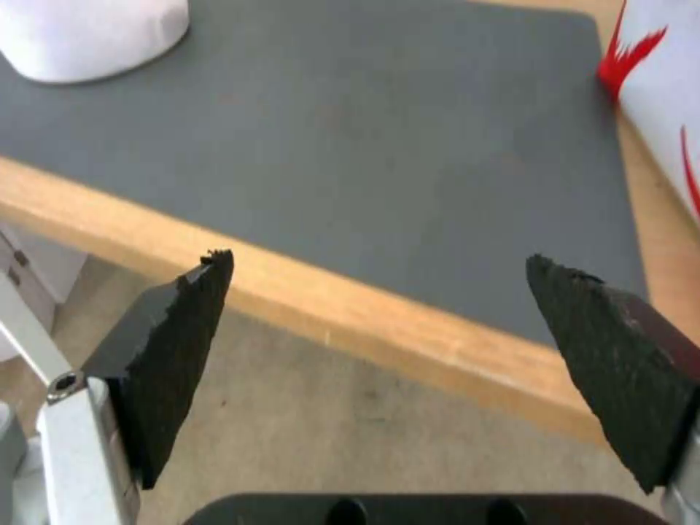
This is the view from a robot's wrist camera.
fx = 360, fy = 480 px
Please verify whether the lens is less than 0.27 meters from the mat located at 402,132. no
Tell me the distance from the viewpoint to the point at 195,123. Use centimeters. 36.4 centimeters.
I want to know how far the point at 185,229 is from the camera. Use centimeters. 28.7 centimeters from the camera.
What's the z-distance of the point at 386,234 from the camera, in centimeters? I'd estimate 27.6 centimeters.
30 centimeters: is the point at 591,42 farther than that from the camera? yes
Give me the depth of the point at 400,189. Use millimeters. It's 303 millimeters away.
